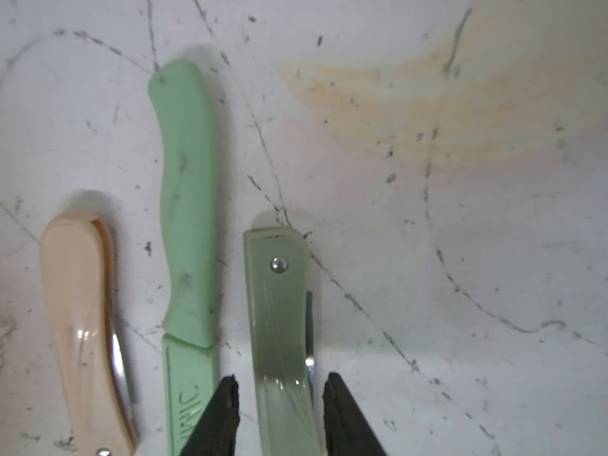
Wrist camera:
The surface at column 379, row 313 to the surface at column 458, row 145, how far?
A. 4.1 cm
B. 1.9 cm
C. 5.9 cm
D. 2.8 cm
C. 5.9 cm
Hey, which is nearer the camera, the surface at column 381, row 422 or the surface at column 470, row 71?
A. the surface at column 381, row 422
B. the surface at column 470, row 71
B. the surface at column 470, row 71
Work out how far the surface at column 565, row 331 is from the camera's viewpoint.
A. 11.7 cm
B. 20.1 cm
A. 11.7 cm
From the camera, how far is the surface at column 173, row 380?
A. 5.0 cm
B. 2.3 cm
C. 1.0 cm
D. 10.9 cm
D. 10.9 cm
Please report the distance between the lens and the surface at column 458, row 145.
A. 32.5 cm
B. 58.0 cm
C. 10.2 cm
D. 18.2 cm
C. 10.2 cm
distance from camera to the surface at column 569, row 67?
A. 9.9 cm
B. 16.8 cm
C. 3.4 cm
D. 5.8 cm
A. 9.9 cm
